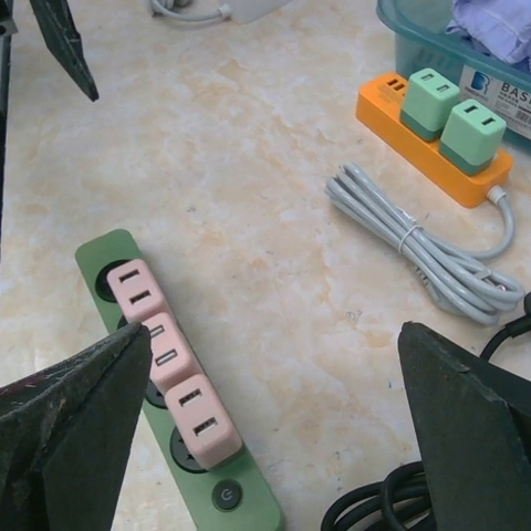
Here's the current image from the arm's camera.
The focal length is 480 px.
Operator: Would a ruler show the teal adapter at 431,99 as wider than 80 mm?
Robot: No
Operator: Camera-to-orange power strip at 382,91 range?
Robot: 454 mm
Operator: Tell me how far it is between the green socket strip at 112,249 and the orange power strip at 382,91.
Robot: 286 mm
